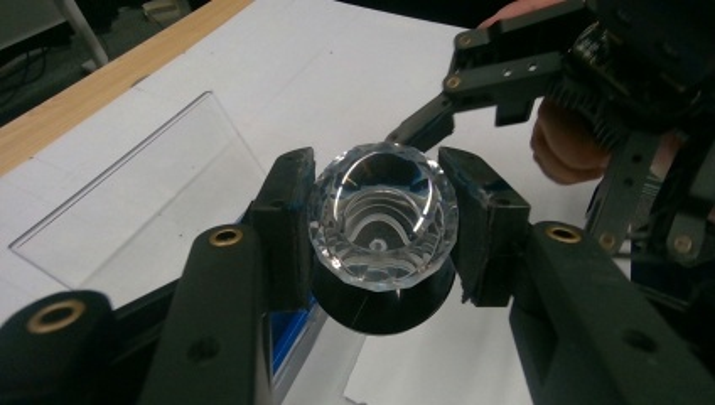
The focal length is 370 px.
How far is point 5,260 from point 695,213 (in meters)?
0.401

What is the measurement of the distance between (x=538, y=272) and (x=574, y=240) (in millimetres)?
11

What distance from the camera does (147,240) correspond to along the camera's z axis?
27.6cm

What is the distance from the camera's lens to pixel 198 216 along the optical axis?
0.290m

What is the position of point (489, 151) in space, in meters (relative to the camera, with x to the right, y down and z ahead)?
(0.122, -0.048, 0.339)

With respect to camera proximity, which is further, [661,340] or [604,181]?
[604,181]

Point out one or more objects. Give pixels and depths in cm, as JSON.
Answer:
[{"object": "stamp", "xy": [383, 216], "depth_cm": 10.0}]

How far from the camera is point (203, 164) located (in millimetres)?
250

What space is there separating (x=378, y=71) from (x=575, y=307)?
39.7 centimetres

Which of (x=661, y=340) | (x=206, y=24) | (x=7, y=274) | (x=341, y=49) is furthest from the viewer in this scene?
(x=206, y=24)

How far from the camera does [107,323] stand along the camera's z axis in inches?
2.35

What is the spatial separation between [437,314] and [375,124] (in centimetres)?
19.6

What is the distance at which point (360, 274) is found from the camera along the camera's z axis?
0.090m

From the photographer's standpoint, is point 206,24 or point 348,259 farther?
point 206,24

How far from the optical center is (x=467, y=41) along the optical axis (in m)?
0.172

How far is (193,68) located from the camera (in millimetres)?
419

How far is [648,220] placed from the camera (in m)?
0.138

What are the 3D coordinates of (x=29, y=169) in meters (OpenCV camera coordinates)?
(-0.290, -0.030, 0.321)
